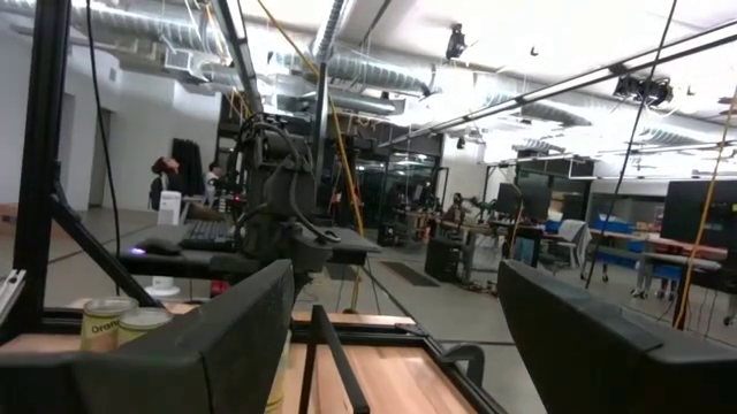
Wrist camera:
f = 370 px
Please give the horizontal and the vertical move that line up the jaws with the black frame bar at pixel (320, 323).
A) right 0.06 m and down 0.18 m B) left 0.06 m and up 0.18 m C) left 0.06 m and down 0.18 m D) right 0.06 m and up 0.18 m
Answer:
C
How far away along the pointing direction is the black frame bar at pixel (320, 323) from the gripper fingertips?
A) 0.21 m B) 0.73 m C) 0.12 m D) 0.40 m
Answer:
A
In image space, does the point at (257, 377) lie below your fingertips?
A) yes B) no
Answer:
A
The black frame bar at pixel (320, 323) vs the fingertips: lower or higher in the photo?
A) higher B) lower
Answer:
B
